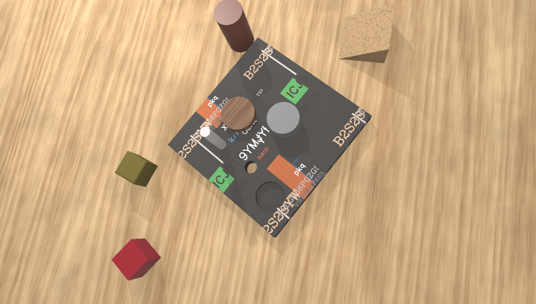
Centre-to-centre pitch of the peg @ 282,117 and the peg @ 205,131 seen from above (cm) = 8
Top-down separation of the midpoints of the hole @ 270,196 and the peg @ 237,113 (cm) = 11
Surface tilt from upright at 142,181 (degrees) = 0
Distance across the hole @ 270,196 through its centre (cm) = 4
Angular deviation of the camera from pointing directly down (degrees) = 15
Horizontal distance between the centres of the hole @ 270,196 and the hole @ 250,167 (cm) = 4
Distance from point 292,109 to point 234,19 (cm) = 12
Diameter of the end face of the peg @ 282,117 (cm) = 4
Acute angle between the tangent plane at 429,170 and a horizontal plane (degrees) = 0
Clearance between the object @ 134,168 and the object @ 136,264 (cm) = 6
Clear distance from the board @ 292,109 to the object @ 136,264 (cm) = 11
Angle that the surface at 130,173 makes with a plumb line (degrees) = 90
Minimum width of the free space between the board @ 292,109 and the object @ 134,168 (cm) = 3
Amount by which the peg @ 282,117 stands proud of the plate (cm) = 2
